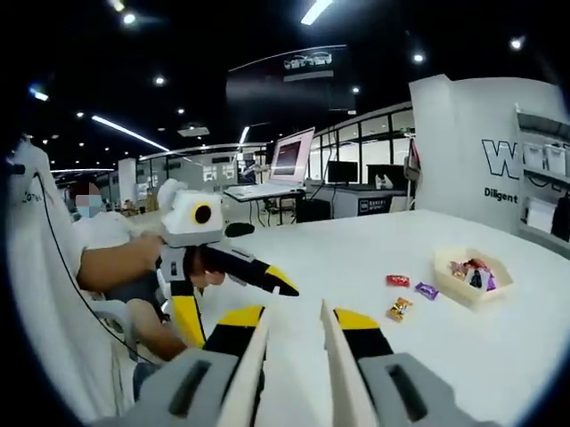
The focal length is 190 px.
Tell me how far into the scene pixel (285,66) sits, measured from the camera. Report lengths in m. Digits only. 0.588
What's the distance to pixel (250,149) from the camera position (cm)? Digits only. 469.5
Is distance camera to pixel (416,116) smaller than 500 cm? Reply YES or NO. YES
